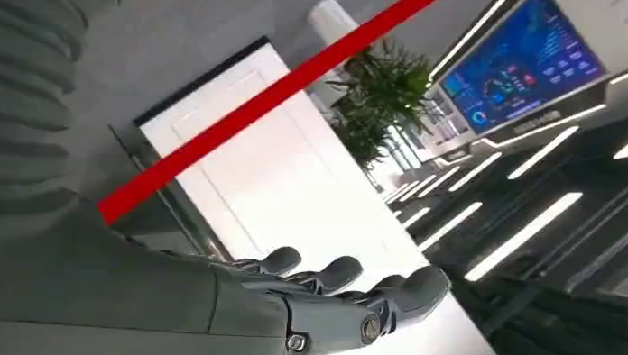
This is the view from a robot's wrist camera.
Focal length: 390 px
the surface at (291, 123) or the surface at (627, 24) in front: the surface at (291, 123)
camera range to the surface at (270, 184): 2.6 metres
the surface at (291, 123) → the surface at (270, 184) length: 0.4 metres
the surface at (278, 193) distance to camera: 2.6 metres
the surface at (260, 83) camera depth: 2.7 metres
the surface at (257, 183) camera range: 2.6 metres
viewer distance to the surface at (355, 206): 2.6 metres
